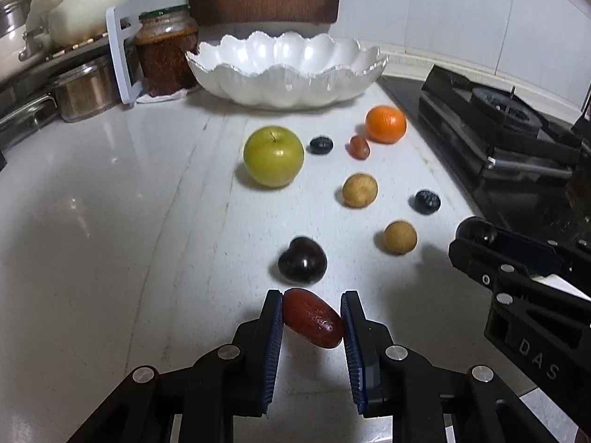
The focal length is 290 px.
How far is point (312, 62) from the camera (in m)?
0.454
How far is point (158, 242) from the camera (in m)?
0.187
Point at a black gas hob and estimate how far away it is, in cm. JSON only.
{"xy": [521, 164], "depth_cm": 28.1}
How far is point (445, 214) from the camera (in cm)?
22.4
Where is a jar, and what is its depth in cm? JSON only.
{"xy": [168, 33], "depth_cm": 30.6}
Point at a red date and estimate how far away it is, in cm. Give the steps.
Pixel: (308, 313)
Endpoints: (300, 335), (323, 301)
Size in the image = sqrt((323 - 300)^2 + (335 - 301)^2) = 41 px
True size: about 1.7 cm
Distance from the camera = focal length * true size / size in the image = 290 * 1.7 / 41 = 12.0 cm
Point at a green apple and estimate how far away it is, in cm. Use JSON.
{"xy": [274, 153], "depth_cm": 20.4}
